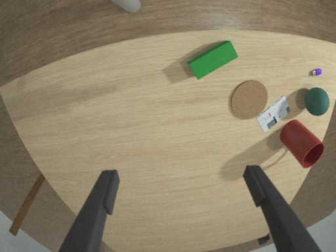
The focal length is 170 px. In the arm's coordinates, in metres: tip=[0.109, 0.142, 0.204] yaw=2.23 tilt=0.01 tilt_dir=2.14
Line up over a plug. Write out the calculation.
Plug: at (316, 72)
Going straight down, the gripper lands at: (169, 77)
Error right in the picture ≈ 0.342 m
Error up in the picture ≈ 0.041 m
Picture right, in the arm's axes = (cos(yaw), sin(yaw)) = (cos(2.23), sin(2.23)) = (-0.612, 0.790)
Picture up, in the arm's axes = (-sin(yaw), cos(yaw)) = (-0.790, -0.612)
Move = error right × picture right + error up × picture up = 0.342 × (-0.612, 0.790) + 0.041 × (-0.790, -0.612) = (-0.242, 0.245) m
Goal = tip + move = (0.109, 0.142) + (-0.242, 0.245) = (-0.133, 0.387) m
Distance to move = √((-0.242)² + 0.245²) = 0.344 m
Lined up before the move (within 0.02 m)? 0.344 ≥ 0.02, so no
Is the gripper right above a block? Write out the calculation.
Block: at (212, 59)
Going straight down, the gripper lands at: (169, 77)
Error right in the picture ≈ 0.070 m
Error up in the picture ≈ 0.038 m
Picture right, in the arm's axes = (cos(yaw), sin(yaw)) = (cos(2.23), sin(2.23)) = (-0.612, 0.790)
Picture up, in the arm's axes = (-sin(yaw), cos(yaw)) = (-0.790, -0.612)
Move = error right × picture right + error up × picture up = 0.070 × (-0.612, 0.790) + 0.038 × (-0.790, -0.612) = (-0.073, 0.032) m
Goal = tip + move = (0.109, 0.142) + (-0.073, 0.032) = (0.036, 0.174) m
Distance to move = √((-0.073)² + 0.032²) = 0.080 m
Lined up (within 0.02 m)? 0.080 ≥ 0.02, so no
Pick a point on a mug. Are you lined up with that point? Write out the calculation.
Mug: at (301, 143)
Going straight down, the gripper lands at: (169, 77)
Error right in the picture ≈ 0.286 m
Error up in the picture ≈ -0.105 m
Picture right, in the arm's axes = (cos(yaw), sin(yaw)) = (cos(2.23), sin(2.23)) = (-0.612, 0.790)
Picture up, in the arm's axes = (-sin(yaw), cos(yaw)) = (-0.790, -0.612)
Move = error right × picture right + error up × picture up = 0.286 × (-0.612, 0.790) + (-0.105) × (-0.790, -0.612) = (-0.092, 0.290) m
Goal = tip + move = (0.109, 0.142) + (-0.092, 0.290) = (0.017, 0.432) m
Distance to move = √((-0.092)² + 0.290²) = 0.304 m
Lined up (within 0.02 m)? 0.304 ≥ 0.02, so no
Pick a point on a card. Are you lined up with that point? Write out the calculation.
Card: at (274, 114)
Going straight down, the gripper lands at: (169, 77)
Error right in the picture ≈ 0.239 m
Error up in the picture ≈ -0.074 m
Picture right, in the arm's axes = (cos(yaw), sin(yaw)) = (cos(2.23), sin(2.23)) = (-0.612, 0.790)
Picture up, in the arm's axes = (-sin(yaw), cos(yaw)) = (-0.790, -0.612)
Move = error right × picture right + error up × picture up = 0.239 × (-0.612, 0.790) + (-0.074) × (-0.790, -0.612) = (-0.088, 0.234) m
Goal = tip + move = (0.109, 0.142) + (-0.088, 0.234) = (0.021, 0.376) m
Distance to move = √((-0.088)² + 0.234²) = 0.250 m
Lined up (within 0.02 m)? 0.250 ≥ 0.02, so no
